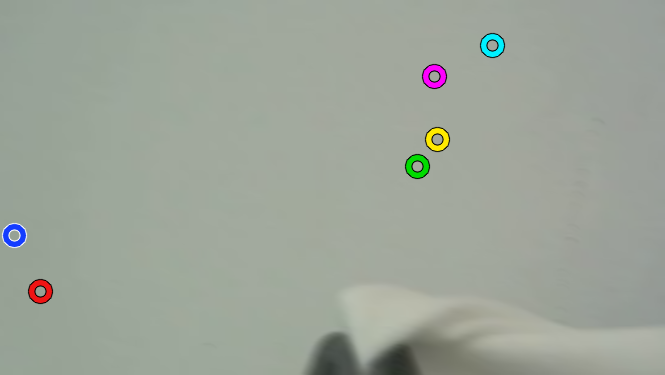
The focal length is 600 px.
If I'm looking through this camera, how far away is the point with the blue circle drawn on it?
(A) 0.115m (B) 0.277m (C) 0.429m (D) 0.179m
(B)
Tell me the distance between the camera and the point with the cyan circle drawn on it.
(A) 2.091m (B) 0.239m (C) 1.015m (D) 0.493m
(B)
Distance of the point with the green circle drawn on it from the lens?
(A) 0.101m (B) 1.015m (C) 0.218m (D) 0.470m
(C)
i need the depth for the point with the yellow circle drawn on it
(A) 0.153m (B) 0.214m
(B)
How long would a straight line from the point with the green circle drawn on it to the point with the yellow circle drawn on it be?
0.012m.
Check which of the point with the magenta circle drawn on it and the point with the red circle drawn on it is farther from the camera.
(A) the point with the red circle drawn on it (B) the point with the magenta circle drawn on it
(A)
